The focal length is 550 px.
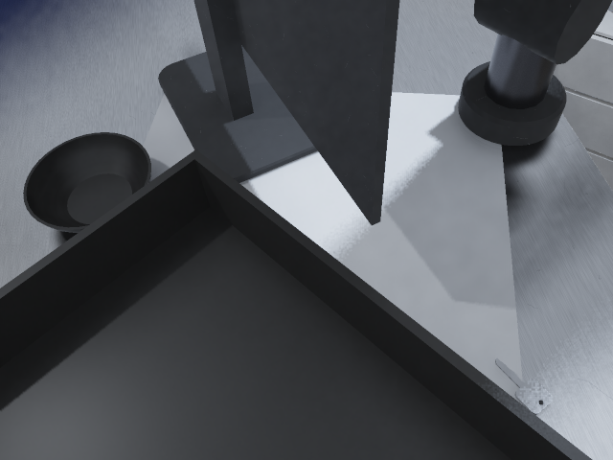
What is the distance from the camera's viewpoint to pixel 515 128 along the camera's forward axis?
0.576m

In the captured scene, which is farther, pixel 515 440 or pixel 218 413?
pixel 218 413

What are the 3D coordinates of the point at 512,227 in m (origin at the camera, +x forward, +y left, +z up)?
(0.541, -0.201, 0.002)

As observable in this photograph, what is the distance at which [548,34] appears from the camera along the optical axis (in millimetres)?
484

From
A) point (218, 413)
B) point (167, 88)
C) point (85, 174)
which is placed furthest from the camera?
point (167, 88)

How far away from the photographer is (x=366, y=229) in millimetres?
549

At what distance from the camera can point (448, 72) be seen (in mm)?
677

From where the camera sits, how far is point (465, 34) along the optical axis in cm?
71.8

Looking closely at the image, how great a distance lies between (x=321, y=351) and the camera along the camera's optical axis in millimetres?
475

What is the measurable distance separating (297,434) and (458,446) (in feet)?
0.407

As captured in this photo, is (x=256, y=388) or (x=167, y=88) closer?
(x=256, y=388)

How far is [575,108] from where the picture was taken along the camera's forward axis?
1154mm

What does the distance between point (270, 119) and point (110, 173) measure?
0.187m

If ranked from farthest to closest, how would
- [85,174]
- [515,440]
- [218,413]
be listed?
[85,174], [218,413], [515,440]

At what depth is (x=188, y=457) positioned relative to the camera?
0.431 m

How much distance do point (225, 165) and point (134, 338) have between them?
0.206 meters

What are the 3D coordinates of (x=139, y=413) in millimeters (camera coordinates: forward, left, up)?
(453, 137, -150)

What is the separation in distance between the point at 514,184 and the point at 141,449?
16.96 inches

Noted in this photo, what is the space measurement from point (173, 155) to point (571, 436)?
47.0 cm

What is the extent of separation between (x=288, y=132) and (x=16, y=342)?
339 millimetres

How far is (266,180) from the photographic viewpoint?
0.593 meters

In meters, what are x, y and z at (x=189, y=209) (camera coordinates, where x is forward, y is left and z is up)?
(0.551, 0.117, 0.020)

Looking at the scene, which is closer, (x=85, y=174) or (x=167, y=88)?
(x=85, y=174)
